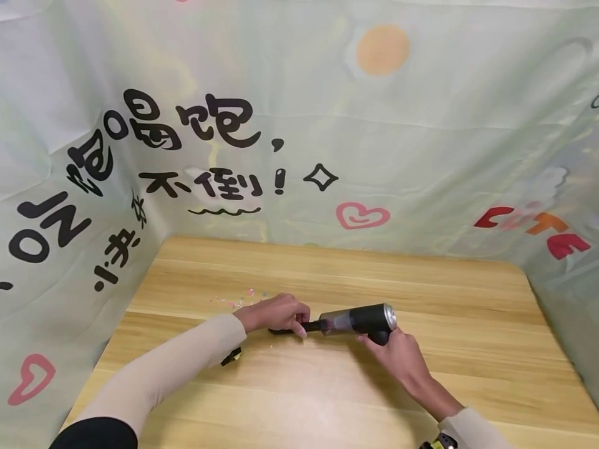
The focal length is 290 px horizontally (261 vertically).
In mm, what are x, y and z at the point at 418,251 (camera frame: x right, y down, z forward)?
(327, 84, 830)

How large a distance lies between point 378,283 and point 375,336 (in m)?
0.23

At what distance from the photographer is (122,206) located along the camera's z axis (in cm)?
56.8

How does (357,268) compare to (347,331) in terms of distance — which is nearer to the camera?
(347,331)

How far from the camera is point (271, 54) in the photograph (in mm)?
415

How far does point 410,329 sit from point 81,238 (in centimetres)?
70.9

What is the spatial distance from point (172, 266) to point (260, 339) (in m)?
0.34

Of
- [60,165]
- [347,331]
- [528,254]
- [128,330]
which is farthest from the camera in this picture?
[528,254]

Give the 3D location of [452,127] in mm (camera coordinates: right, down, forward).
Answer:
(247, -174, 488)

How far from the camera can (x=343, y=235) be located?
0.79 metres

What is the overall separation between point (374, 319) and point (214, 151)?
0.47m

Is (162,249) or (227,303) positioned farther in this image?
(162,249)

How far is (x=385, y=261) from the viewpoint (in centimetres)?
82.4

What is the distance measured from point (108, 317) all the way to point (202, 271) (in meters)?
0.24

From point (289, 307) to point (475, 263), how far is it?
0.56m

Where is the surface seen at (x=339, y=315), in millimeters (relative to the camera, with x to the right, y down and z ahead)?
(81, 207, 605)

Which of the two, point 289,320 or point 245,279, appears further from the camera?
point 245,279

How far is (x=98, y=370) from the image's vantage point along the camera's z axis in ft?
1.93

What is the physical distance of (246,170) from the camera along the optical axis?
1.986 ft

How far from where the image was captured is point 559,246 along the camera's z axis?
0.69m

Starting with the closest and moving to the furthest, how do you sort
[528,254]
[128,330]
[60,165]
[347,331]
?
1. [60,165]
2. [347,331]
3. [128,330]
4. [528,254]

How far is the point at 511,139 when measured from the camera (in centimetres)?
50.4

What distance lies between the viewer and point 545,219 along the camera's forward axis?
67.8cm
